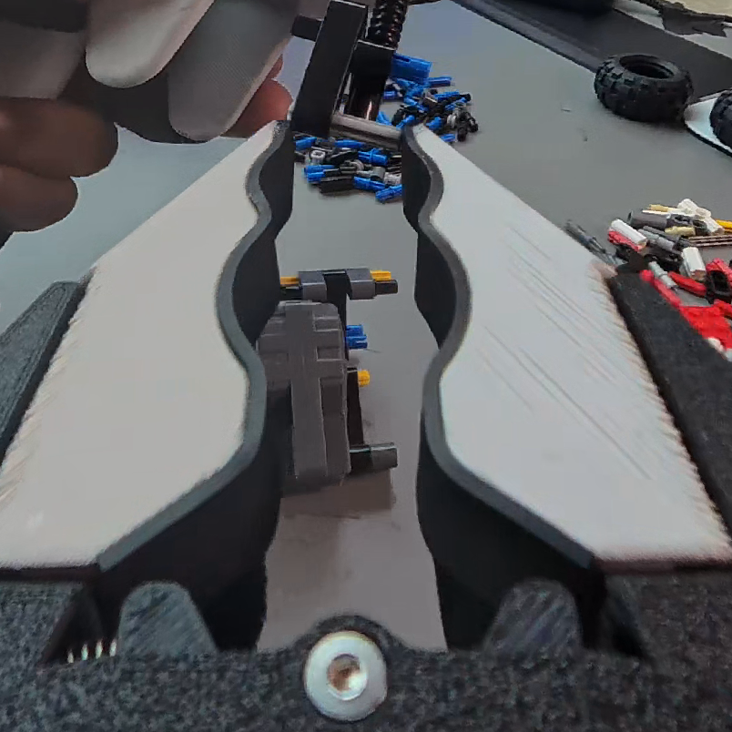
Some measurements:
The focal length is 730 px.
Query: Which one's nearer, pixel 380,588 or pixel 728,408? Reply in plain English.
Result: Of pixel 380,588 and pixel 728,408, the one in front from the camera's view is pixel 728,408.
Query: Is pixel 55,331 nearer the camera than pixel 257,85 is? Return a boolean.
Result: True
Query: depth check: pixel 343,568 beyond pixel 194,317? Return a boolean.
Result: True
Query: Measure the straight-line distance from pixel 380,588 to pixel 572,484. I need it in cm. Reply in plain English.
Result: The segment joining pixel 380,588 and pixel 572,484 has a length of 14.9 cm.
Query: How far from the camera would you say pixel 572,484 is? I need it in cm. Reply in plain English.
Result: The range from the camera to pixel 572,484 is 7.4 cm.
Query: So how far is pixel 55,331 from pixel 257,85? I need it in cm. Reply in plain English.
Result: The straight-line distance between pixel 55,331 and pixel 257,85 is 11.6 cm.
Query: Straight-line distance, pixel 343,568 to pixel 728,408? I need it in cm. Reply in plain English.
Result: From pixel 343,568 to pixel 728,408 it is 15.2 cm.
